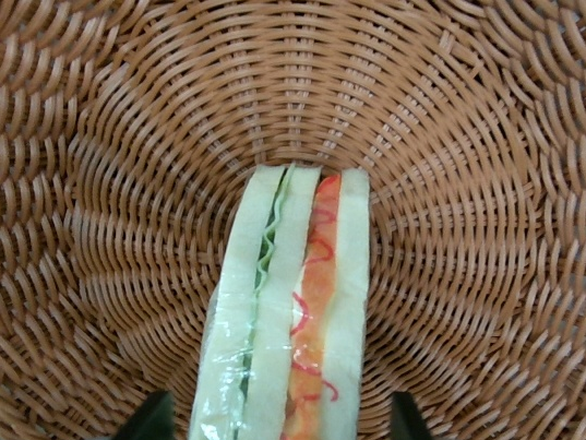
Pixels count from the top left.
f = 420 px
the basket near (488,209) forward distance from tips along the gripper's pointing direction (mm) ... 33
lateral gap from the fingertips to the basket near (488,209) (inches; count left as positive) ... -3.4
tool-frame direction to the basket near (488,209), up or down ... up
